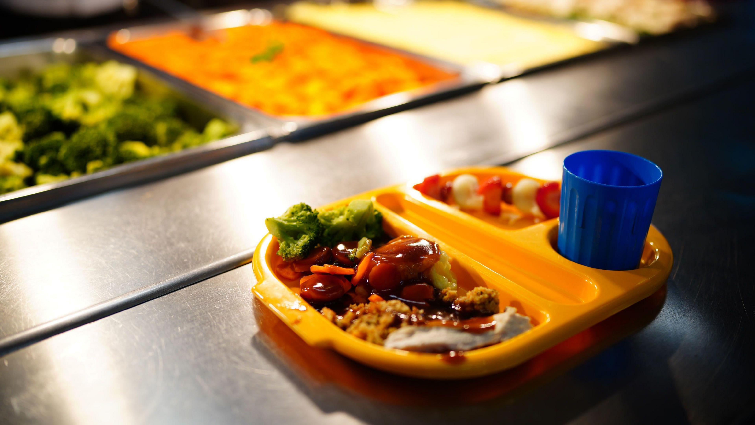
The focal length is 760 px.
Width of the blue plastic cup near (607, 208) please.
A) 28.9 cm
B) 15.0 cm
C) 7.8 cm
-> C)
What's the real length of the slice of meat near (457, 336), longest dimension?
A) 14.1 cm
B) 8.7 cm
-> B)
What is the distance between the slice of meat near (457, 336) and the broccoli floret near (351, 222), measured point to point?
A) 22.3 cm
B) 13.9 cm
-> B)
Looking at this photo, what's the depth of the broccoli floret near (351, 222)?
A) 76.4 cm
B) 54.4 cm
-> B)
